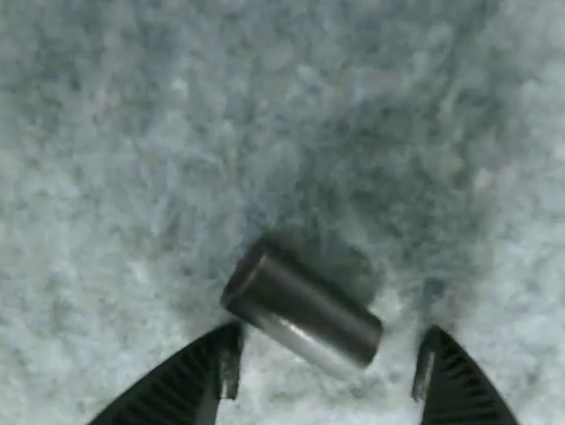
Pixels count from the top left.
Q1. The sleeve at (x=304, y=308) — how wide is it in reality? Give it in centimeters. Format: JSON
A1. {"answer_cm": 2}

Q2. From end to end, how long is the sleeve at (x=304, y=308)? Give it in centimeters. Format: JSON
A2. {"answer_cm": 4}

